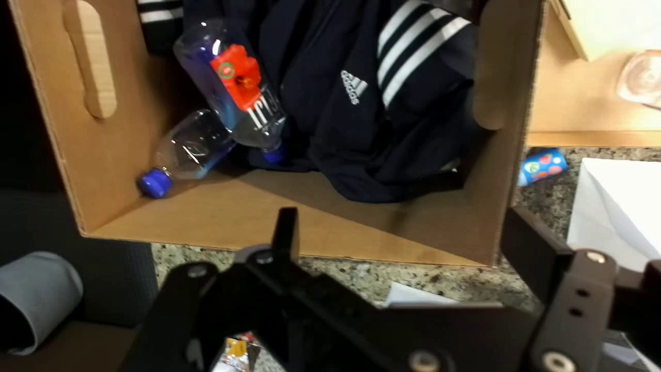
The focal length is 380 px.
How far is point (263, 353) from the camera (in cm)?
56.7
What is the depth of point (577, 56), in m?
0.46
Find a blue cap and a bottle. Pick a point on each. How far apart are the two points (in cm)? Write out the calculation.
Blue cap: pixel (155, 182), depth ≈ 42.3 cm
Bottle: pixel (196, 145), depth ≈ 45.1 cm
Difference across the image ≈ 5.7 cm
Depth difference = 45.1 − 42.3 = 2.8 cm
Total distance = √(difference across the image² + depth difference²) = √(5.7² + 2.8²) = 6.4 cm
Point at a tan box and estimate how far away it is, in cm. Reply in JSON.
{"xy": [439, 229], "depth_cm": 36.7}
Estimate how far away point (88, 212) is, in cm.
36.1
